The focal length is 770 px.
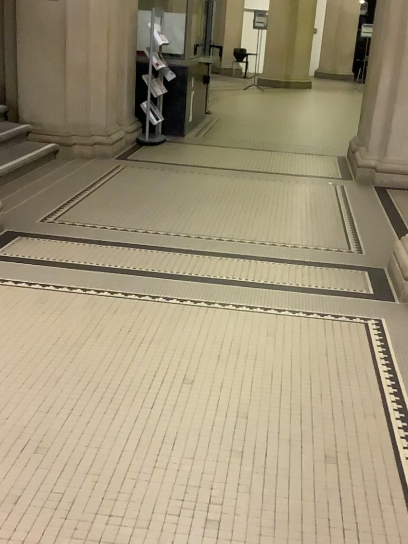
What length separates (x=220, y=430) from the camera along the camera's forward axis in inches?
117

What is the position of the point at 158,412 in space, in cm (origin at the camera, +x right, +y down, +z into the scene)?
(-18, 56, 308)

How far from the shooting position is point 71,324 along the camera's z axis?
3881mm

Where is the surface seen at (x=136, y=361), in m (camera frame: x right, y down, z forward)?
(-0.31, 0.41, 3.52)

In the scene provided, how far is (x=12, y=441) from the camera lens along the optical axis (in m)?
2.78

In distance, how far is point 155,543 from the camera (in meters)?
2.27

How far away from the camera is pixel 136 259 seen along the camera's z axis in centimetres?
499

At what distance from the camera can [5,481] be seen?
8.31 ft

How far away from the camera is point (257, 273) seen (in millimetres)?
4869

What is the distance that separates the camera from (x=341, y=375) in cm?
350

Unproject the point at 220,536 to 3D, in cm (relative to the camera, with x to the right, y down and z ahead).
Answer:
(5, 81, 233)

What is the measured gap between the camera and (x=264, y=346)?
3.78 metres
